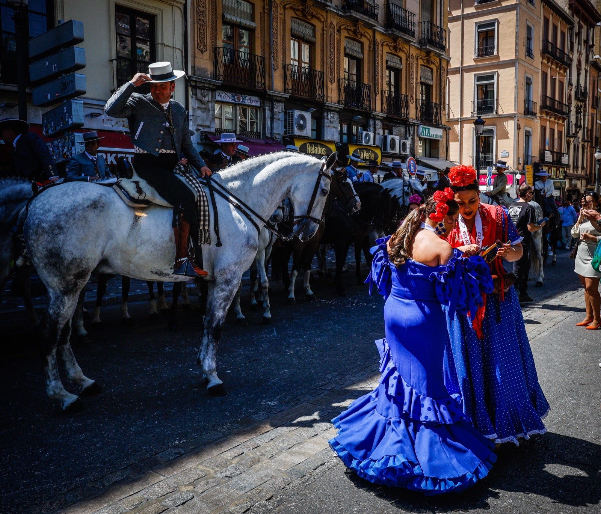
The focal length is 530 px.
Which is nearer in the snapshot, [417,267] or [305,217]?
[417,267]

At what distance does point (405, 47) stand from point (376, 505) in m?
27.3

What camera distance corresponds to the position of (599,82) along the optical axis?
57781mm

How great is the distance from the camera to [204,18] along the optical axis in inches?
682

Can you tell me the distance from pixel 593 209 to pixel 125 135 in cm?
1186

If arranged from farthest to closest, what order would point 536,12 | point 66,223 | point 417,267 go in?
1. point 536,12
2. point 66,223
3. point 417,267

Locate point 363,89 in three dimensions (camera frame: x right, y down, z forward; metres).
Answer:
(2.89, -7.73, 24.39)

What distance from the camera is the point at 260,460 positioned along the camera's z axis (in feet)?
12.0

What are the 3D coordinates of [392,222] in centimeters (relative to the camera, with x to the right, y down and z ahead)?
(206, -76, 1179)

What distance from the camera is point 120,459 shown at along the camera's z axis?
3623 mm

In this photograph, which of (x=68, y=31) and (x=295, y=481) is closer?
(x=295, y=481)

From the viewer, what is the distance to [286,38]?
20422 millimetres

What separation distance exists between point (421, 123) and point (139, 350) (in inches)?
997

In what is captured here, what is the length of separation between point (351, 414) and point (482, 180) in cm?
2201

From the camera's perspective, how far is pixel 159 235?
478 centimetres

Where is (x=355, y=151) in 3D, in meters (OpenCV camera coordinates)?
(2.34, -4.53, 22.67)

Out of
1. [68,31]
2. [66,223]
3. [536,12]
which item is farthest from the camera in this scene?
[536,12]

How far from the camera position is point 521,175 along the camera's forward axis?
1491 inches

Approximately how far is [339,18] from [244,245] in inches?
815

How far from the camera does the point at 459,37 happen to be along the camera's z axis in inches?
1566

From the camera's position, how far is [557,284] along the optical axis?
38.9 feet

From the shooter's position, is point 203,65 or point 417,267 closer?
point 417,267

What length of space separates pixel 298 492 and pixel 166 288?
284 inches
